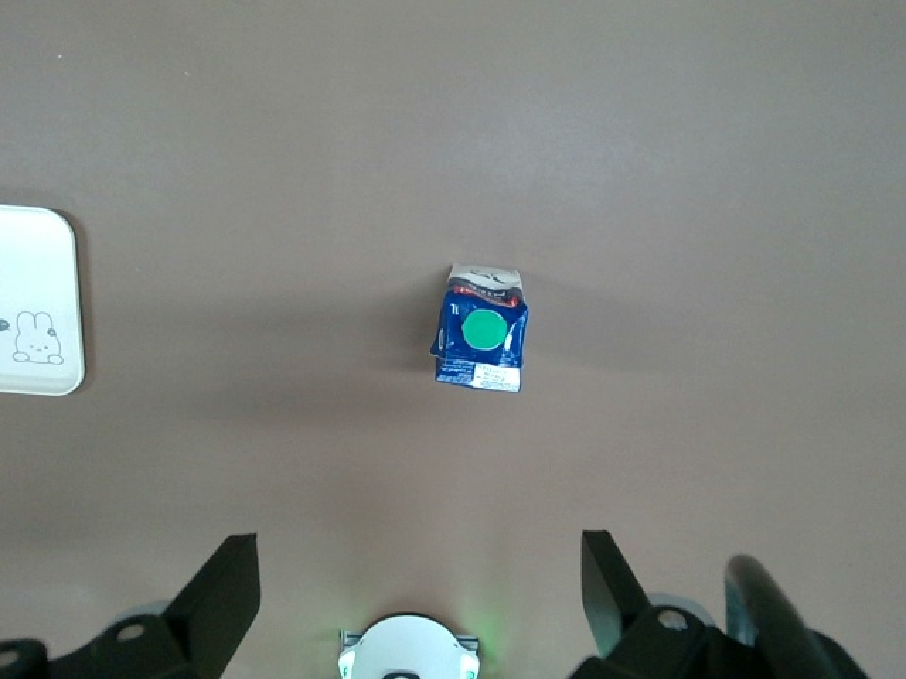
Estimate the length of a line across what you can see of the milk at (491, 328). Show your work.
Actual size ≈ 7.2 cm
Edge pixels: (437, 322), (524, 332)
Size in the image = √((524 - 437)² + (332 - 322)²) = 88 px
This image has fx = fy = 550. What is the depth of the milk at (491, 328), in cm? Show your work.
Depth = focal length · actual size / size in the image = 550 · 7.2 / 88 = 45.0 cm
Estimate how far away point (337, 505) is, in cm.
69.7
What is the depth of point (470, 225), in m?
0.61
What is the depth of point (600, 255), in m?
0.62
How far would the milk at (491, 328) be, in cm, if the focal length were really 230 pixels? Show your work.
Depth = focal length · actual size / size in the image = 230 · 7.2 / 88 = 18.8 cm
